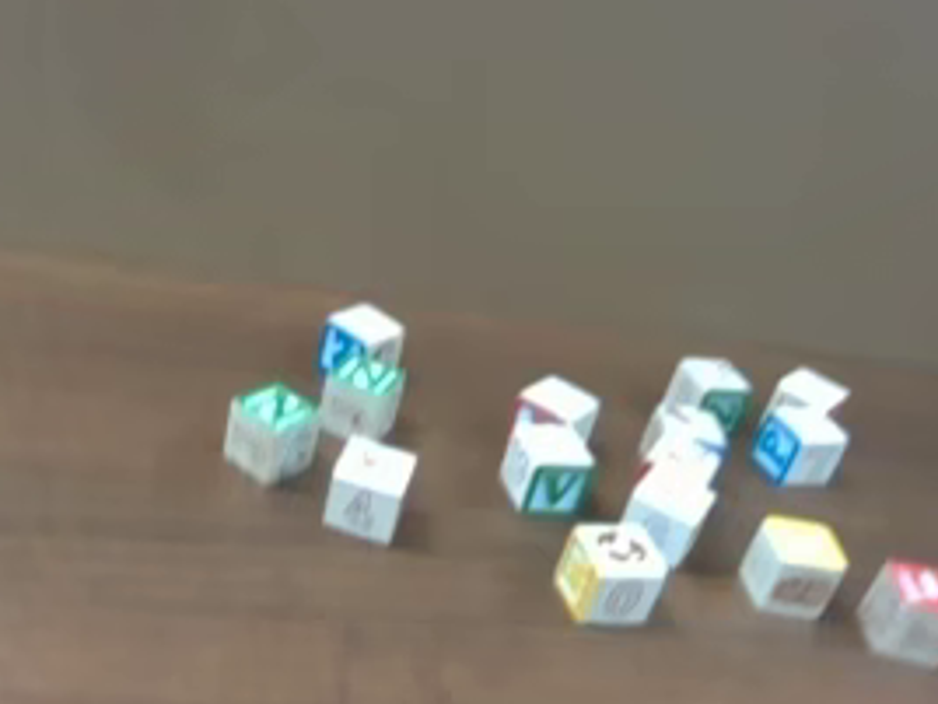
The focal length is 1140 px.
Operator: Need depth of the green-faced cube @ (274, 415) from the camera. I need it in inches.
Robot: Close to 19.3 inches.
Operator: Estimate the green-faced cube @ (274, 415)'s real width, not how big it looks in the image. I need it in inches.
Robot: Something like 1.6 inches.
